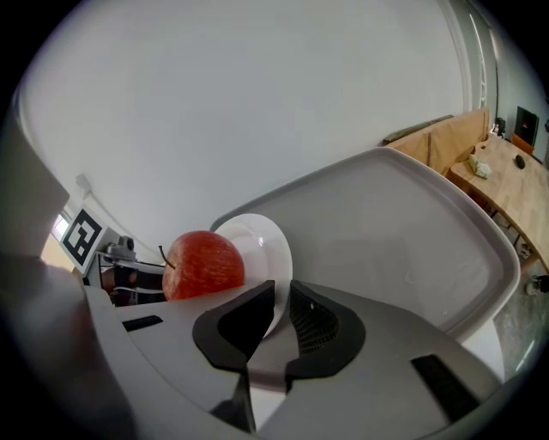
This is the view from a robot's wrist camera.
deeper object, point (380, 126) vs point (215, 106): Point (380, 126).
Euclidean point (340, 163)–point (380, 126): 0.300 m.
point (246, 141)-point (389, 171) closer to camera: Point (389, 171).
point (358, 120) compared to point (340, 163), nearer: Point (340, 163).
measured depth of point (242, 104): 0.237 m.
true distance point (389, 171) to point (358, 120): 0.261 m.
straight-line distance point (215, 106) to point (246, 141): 0.114 m.
